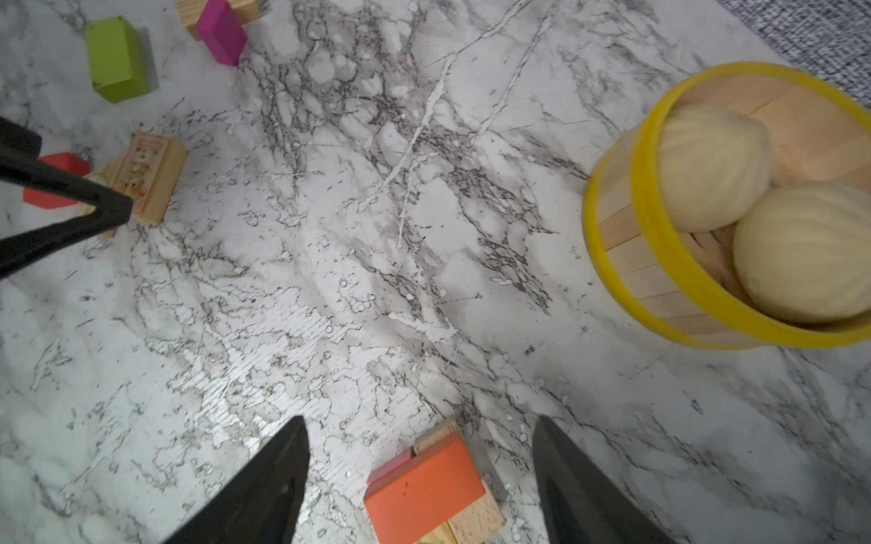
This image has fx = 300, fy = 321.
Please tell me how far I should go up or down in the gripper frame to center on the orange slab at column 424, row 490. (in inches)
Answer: 3.5 in down
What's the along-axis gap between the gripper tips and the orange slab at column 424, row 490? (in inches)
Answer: 1.3 in
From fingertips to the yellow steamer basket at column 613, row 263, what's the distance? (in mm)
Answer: 179 mm
